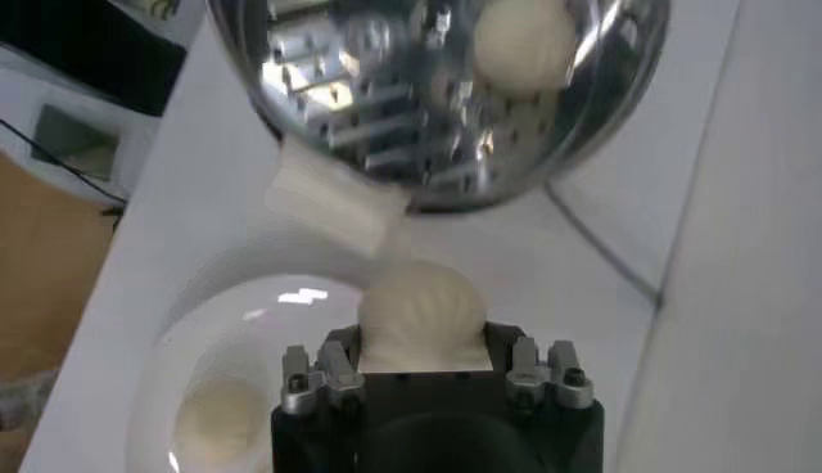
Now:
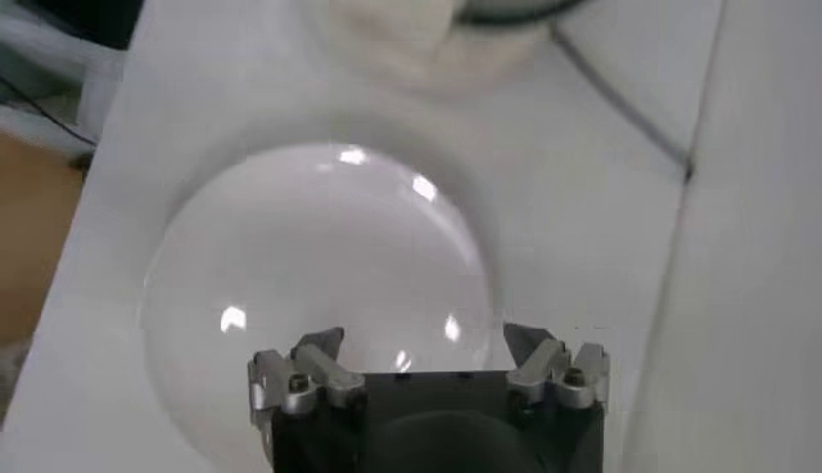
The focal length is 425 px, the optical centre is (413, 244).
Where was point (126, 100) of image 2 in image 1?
[132, 222]
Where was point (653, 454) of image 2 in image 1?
out of view
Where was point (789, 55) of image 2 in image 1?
[756, 203]
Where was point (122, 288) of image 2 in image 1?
[115, 391]
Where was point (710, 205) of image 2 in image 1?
[678, 337]
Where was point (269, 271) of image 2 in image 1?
[245, 383]
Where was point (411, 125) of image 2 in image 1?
[387, 248]
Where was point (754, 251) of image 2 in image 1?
[709, 399]
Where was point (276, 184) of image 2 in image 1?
[256, 306]
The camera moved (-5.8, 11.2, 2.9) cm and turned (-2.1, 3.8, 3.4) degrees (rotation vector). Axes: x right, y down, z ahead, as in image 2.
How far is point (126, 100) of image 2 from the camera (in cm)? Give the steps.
In image 1: (132, 222)
Lens distortion: small
Corrected for the turn = (132, 222) rotated by (2.1, -3.8, -3.4) degrees = (88, 223)
Disparity in y = 223 - 100 = 123 px
Pixels from centre = 223 - 244 = -21 px
Depth = (focal length * move down - pixels from centre * move ahead) / disparity = (425 * 11.2 - (-21) * 2.9) / 123 = (4760 - (-60.9)) / 123 = 4820.9 / 123 = 39.2 cm
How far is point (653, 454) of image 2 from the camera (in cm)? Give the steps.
In image 1: out of view, so can't triangulate
Estimated depth ~ 44.2 cm
